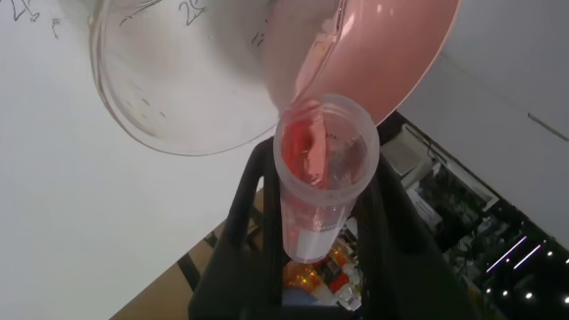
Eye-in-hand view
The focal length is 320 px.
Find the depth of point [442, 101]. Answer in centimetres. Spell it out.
Fifty centimetres.
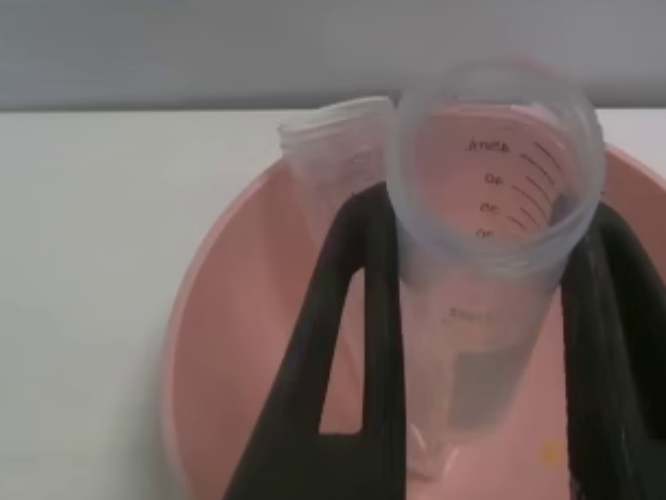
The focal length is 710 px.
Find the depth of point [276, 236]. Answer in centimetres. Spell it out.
Twenty centimetres.
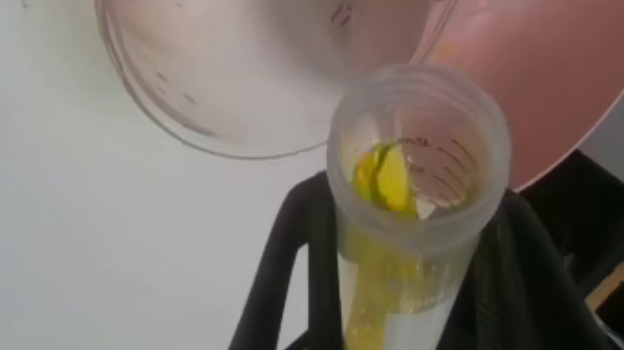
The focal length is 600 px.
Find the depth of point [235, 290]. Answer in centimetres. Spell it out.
Thirty-three centimetres.
